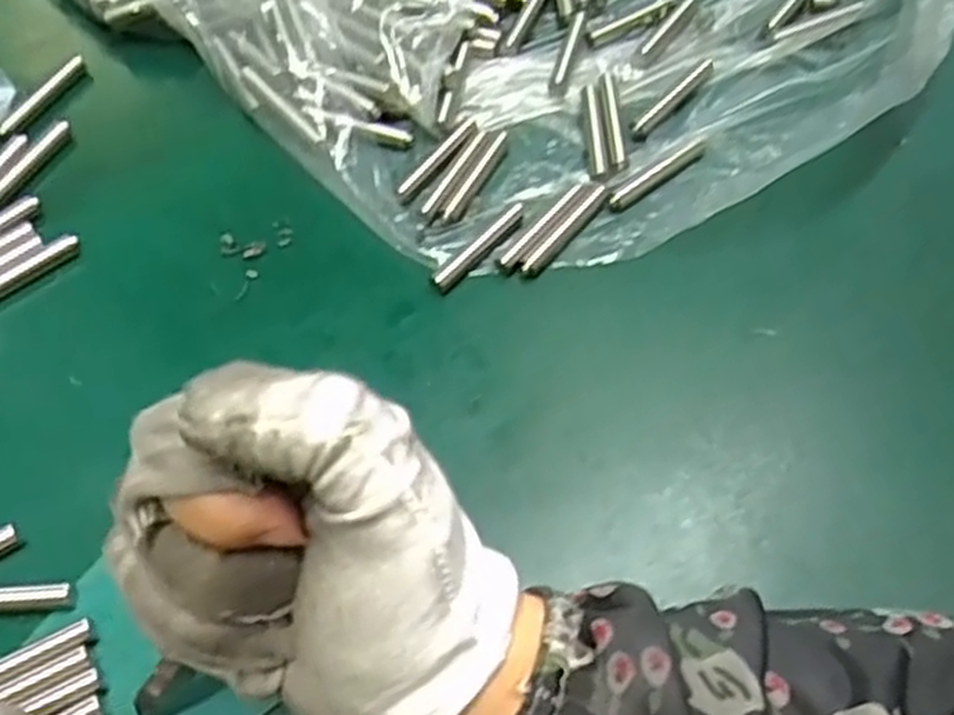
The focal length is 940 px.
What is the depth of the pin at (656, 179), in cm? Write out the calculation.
Endpoints: (608, 207), (705, 142)
Actual size ≈ 4.6 cm
Size in the image = √((705 − 608)² + (207 − 142)²) = 117 px
Depth = focal length × actual size / size in the image = 940 × 4.6 / 117 = 37.0 cm
